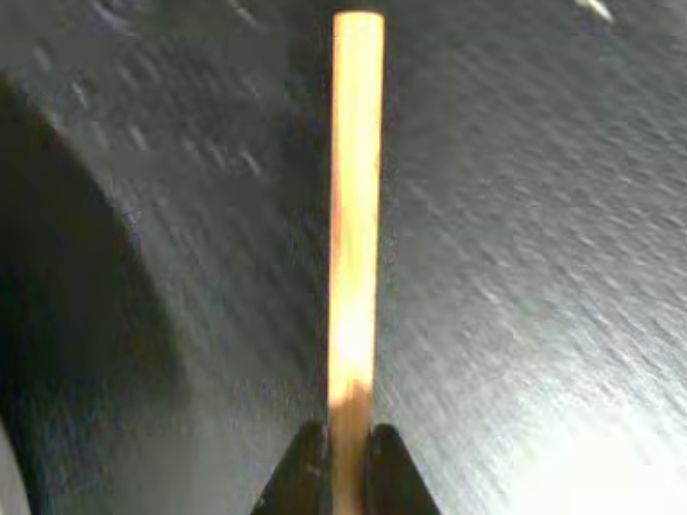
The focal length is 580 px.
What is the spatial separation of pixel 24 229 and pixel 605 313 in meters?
0.101

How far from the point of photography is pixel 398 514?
6.5 centimetres

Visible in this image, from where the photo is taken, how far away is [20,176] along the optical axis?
0.094 metres

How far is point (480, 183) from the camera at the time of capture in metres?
0.097

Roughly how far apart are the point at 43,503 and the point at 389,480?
0.074m

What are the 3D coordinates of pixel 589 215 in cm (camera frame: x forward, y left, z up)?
(9.9, -4.2, 0.7)

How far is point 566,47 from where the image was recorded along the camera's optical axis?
0.301 ft

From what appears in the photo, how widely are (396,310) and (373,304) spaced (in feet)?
0.034

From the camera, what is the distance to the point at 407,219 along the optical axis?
0.322 ft

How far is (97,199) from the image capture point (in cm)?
9.5

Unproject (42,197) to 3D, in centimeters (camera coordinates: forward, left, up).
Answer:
(9.5, 5.0, 1.0)

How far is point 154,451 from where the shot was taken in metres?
0.107

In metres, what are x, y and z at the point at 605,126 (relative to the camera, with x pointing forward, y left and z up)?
(0.095, -0.043, 0.022)

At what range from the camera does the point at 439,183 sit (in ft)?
0.317

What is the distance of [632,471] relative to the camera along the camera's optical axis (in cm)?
11.0

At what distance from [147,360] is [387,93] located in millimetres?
62
